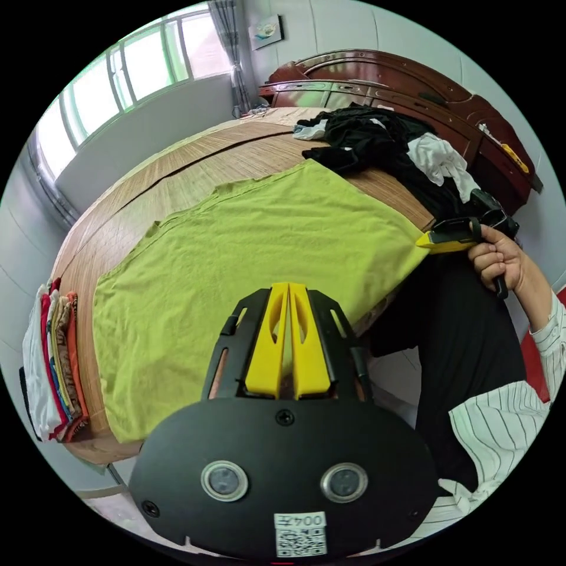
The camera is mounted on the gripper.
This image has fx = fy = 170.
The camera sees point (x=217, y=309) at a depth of 25cm.
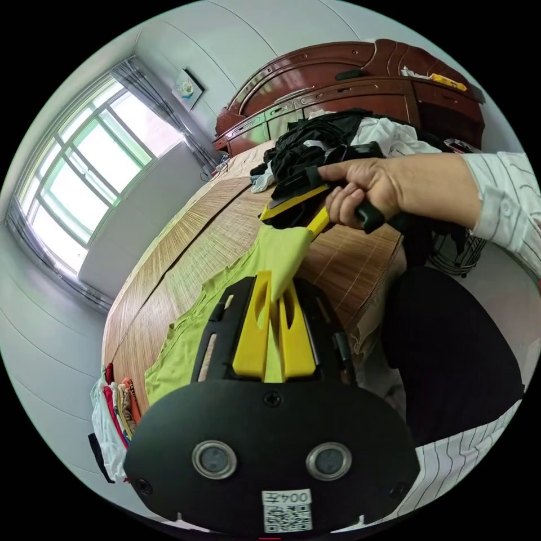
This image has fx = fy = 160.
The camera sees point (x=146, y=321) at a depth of 71cm.
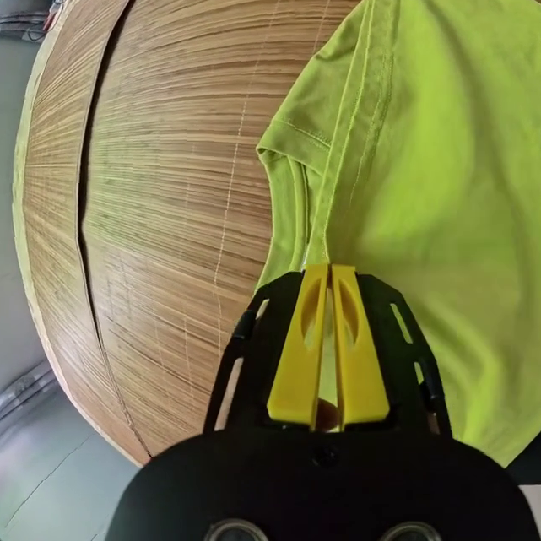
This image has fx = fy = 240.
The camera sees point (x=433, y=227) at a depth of 19cm.
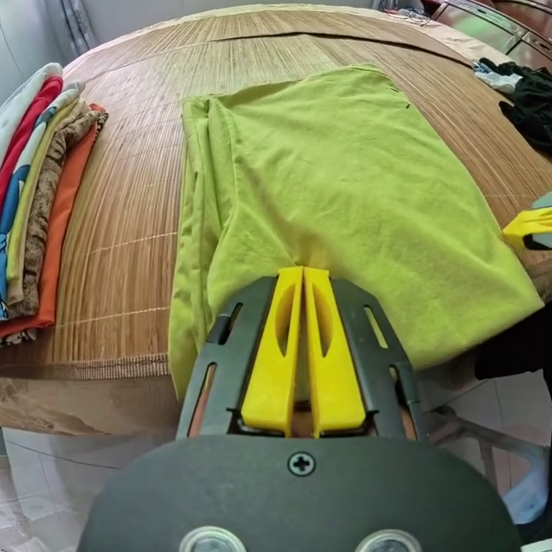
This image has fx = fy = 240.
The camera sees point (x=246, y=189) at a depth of 26cm.
